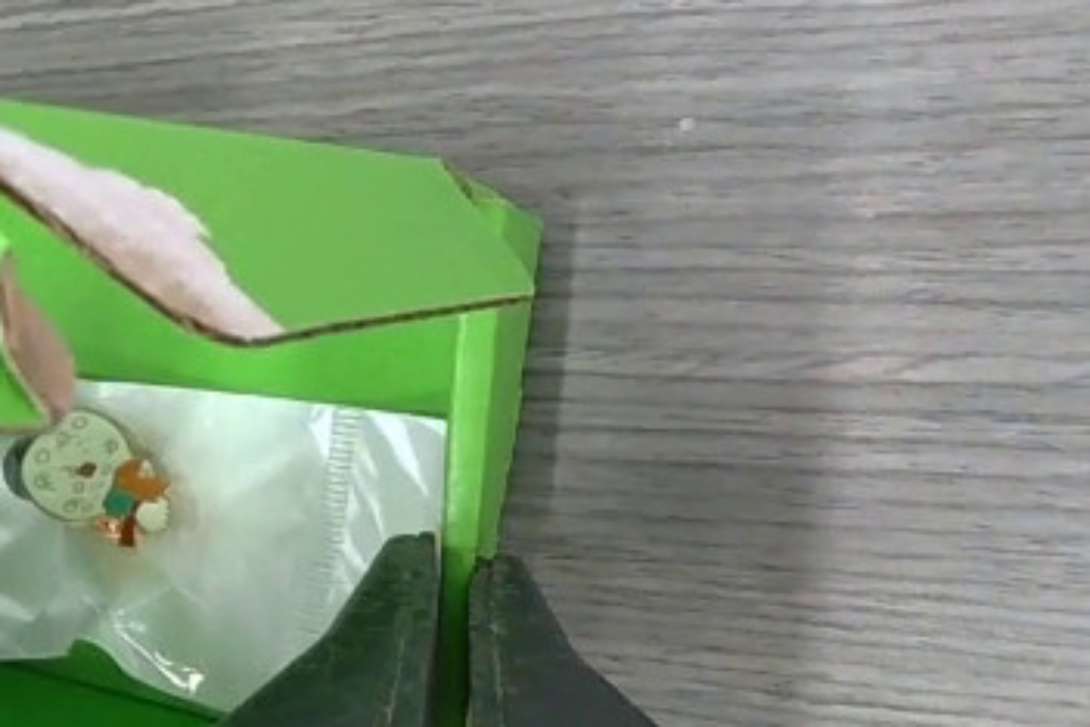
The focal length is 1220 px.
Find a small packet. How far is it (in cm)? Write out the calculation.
Location: (190, 529)
Edges: (181, 693), (219, 394)
Span in pixels = sqrt((219 - 181)**2 + (693 - 394)**2) = 301 px
Physical span ~ 4.3 cm
Distance from the camera = focal length * physical span / span in pixels = 1220 * 4.3 / 301 = 17.4 cm
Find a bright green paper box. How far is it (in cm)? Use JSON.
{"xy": [299, 265], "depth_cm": 9.8}
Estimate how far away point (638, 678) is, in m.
0.16
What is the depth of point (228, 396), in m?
0.17
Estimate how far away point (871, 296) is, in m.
0.15
